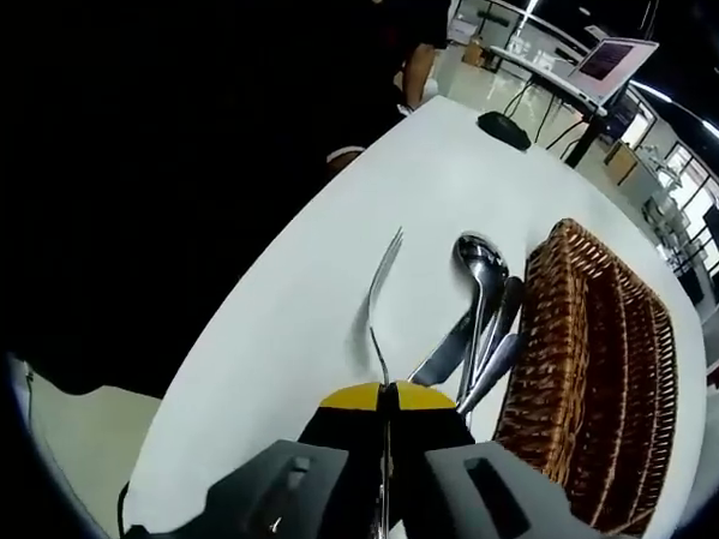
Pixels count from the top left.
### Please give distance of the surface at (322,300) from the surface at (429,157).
205 mm

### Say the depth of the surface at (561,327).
115 mm

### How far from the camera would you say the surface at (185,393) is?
103 mm

